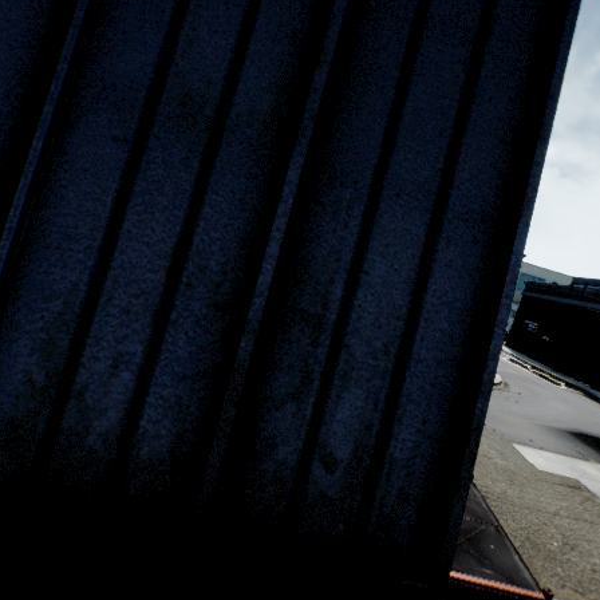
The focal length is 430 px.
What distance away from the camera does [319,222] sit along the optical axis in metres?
2.64

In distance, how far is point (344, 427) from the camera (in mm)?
2499

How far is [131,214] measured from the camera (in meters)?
2.61

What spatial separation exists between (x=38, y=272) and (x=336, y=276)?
1.67 meters

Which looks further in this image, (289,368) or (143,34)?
(143,34)

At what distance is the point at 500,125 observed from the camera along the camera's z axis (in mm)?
2754

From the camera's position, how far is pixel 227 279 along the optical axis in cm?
258

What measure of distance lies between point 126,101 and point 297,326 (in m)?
1.63

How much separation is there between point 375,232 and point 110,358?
1706 mm

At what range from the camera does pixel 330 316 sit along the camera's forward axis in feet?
8.45

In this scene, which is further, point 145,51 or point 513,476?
point 513,476

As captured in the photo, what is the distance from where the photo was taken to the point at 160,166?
265cm

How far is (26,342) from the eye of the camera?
2.51 meters

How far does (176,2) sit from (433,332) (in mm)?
2504

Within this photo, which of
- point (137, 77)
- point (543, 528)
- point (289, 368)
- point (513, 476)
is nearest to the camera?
point (289, 368)

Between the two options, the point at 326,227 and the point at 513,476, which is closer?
the point at 326,227

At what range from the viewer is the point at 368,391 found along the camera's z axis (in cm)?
253

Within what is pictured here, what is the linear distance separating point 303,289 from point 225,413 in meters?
0.84

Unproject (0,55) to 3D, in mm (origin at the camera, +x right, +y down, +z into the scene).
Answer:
(-1653, -1351, 2688)

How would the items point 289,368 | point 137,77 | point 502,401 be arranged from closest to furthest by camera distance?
point 289,368, point 137,77, point 502,401

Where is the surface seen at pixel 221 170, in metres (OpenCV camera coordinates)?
(-0.45, -0.75, 2.66)

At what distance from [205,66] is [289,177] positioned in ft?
2.83

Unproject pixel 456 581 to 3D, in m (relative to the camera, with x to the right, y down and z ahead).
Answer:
(1.20, 2.17, 3.04)
